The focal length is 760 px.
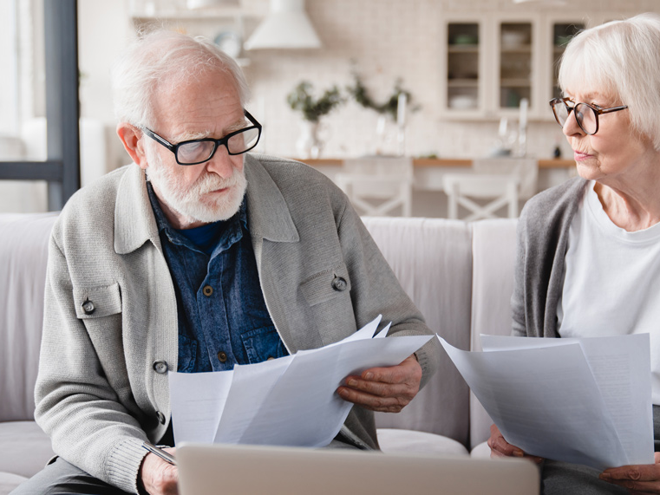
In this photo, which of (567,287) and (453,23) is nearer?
(567,287)

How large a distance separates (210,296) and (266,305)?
0.09m

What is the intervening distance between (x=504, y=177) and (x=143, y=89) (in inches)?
160

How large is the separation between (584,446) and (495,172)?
422 centimetres

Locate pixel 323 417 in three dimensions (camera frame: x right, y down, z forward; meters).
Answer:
(-0.01, 0.24, 1.07)

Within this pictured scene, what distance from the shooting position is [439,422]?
5.55 feet

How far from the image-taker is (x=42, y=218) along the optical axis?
198cm

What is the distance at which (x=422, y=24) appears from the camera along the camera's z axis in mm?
7292

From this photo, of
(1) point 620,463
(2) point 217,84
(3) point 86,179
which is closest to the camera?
(1) point 620,463

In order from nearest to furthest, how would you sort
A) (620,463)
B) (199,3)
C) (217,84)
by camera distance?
(620,463), (217,84), (199,3)

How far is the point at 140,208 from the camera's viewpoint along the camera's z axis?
1.27m

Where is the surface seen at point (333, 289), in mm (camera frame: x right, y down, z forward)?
(7, 70, 1285)

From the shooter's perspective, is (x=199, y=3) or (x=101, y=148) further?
(x=101, y=148)

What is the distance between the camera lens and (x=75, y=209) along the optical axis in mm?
1316

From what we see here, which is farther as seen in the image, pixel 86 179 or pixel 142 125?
pixel 86 179

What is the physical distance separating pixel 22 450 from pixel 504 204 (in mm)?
4080

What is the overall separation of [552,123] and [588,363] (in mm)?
6637

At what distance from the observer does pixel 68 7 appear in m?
2.54

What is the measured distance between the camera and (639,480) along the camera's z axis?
0.96 meters

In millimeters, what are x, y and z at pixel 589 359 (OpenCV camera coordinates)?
(317, 137, 898)

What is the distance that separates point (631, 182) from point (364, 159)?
4.02 meters

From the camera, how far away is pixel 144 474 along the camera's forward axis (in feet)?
3.49

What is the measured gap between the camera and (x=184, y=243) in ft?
4.18
